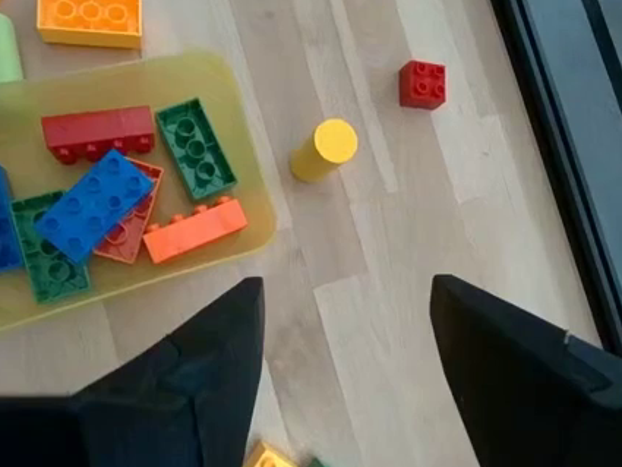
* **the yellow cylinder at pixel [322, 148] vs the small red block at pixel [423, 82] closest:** yellow cylinder
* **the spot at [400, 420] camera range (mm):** 360
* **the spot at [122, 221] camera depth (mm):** 294
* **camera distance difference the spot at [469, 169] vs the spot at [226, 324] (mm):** 325
